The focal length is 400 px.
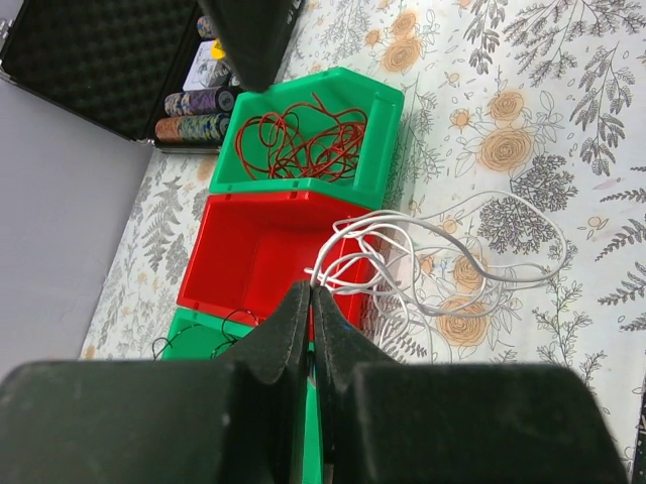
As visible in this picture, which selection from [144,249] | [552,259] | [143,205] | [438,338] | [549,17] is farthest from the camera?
[143,205]

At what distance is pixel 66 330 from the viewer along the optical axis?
633 millimetres

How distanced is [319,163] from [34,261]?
18.29 inches

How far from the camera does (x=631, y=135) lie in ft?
0.91

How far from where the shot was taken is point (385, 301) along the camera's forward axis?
0.35 meters

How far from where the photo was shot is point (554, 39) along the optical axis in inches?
12.96

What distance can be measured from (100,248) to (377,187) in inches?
20.55

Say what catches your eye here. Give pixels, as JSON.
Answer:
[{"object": "red cable", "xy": [304, 141]}, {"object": "white cable", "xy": [444, 273]}]

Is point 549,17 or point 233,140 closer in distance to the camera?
point 549,17

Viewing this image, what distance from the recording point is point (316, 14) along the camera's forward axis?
535mm

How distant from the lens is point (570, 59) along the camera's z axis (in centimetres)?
31.6

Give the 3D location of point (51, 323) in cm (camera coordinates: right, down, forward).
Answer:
(-41.3, 12.2, 61.5)

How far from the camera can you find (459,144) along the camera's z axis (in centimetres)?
35.3

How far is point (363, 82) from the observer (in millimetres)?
361

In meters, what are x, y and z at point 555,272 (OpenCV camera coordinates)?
(0.171, 0.019, 0.278)

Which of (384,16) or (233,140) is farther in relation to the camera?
(384,16)

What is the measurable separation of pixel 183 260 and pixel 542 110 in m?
0.46

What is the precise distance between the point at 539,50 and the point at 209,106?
40.6 cm
